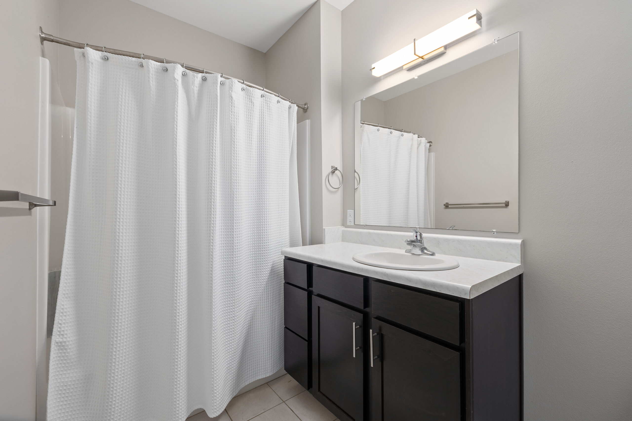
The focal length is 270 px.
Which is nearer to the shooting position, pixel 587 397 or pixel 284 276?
pixel 587 397

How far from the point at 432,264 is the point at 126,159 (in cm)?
155

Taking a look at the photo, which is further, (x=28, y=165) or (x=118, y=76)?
(x=118, y=76)

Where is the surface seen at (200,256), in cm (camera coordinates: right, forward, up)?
(-64, 151, -25)

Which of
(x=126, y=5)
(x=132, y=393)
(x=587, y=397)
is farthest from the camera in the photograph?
(x=126, y=5)

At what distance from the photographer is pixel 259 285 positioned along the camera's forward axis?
1743mm

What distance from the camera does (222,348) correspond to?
1528 millimetres

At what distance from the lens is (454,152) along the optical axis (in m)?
1.45

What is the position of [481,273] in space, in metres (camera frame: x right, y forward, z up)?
(0.62, 1.03, -0.24)

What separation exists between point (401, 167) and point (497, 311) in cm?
96

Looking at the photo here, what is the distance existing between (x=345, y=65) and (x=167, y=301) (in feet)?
6.48

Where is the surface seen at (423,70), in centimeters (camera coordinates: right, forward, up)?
(62, 158, 81)

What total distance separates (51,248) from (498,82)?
8.12ft

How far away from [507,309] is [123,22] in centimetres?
284

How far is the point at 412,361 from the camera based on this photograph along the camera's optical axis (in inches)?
40.3

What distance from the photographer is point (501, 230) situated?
1.26m

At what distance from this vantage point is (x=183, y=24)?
2164mm

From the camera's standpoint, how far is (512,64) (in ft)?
4.05

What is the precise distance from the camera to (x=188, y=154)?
1.52 m

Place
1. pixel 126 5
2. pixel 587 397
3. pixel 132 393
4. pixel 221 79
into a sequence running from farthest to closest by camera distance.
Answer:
pixel 126 5
pixel 221 79
pixel 132 393
pixel 587 397

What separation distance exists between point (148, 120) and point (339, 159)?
126 centimetres

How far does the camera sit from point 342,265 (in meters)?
1.29

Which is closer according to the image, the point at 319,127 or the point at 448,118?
the point at 448,118
